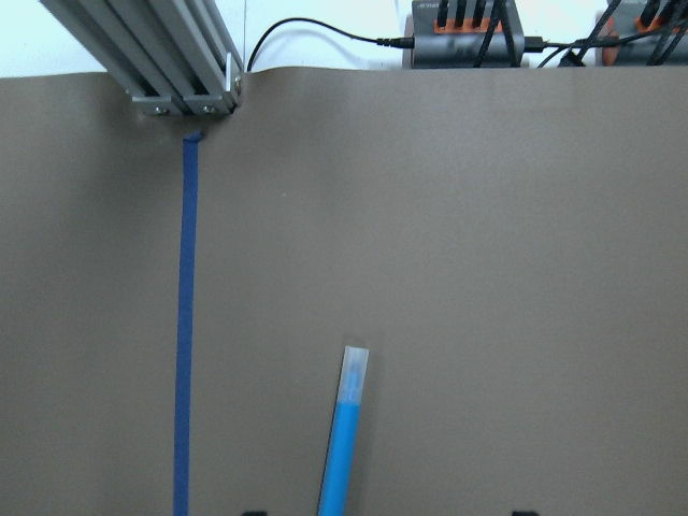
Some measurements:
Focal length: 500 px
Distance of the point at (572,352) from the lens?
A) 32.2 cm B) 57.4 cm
A)
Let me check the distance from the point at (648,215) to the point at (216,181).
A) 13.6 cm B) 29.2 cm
B)
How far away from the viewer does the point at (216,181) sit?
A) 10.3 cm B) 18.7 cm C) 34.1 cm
C)
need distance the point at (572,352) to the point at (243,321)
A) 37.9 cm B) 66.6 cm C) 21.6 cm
C)
